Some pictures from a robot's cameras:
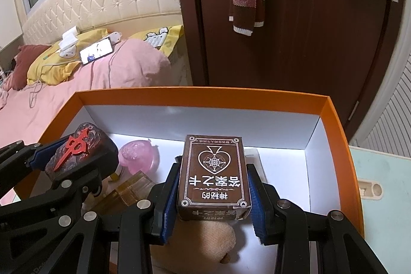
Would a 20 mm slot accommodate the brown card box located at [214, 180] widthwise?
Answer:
no
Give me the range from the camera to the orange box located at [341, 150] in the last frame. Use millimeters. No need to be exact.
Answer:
89
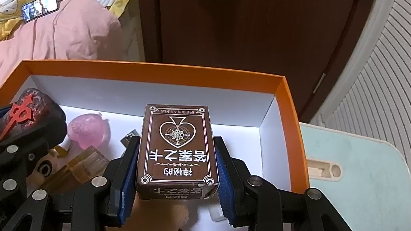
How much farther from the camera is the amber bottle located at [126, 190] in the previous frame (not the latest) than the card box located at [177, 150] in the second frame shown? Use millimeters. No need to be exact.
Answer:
28
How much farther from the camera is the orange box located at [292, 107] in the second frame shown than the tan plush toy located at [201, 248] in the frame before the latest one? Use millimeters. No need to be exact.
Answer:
29
